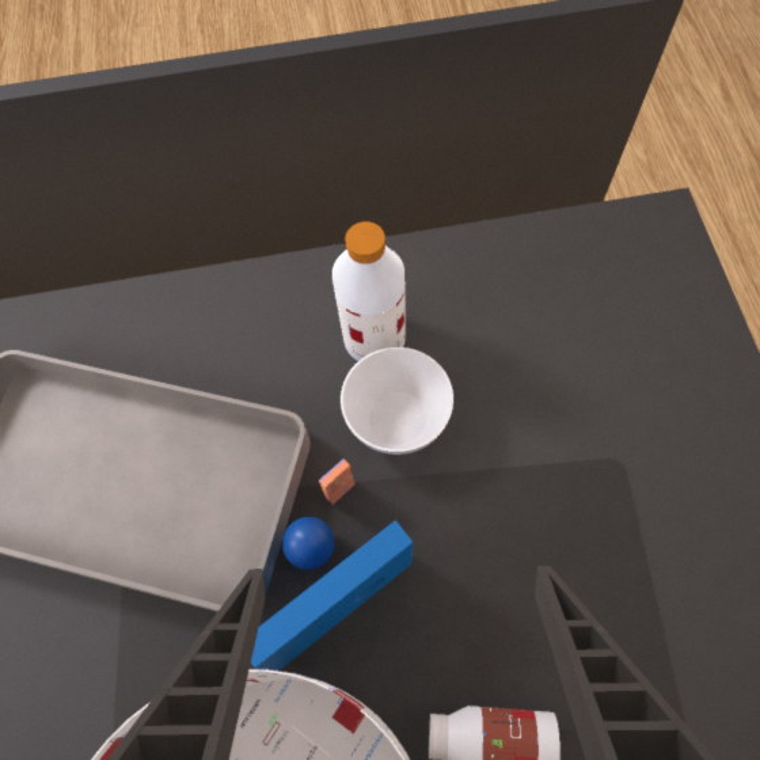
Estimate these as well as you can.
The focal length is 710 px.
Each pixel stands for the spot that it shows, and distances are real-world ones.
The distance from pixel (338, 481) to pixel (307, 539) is 2.1in.
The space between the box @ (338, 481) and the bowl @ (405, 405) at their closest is 0.9in.
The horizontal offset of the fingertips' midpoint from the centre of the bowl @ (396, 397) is 8.1in.
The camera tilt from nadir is 24°.
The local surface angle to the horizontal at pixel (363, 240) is 0°.
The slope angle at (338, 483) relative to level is 89°.
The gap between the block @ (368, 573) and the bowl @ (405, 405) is 2.7in.
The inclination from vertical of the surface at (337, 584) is 90°.
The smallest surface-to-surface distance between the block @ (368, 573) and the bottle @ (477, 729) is 3.9in.
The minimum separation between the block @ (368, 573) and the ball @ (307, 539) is 0.9in.
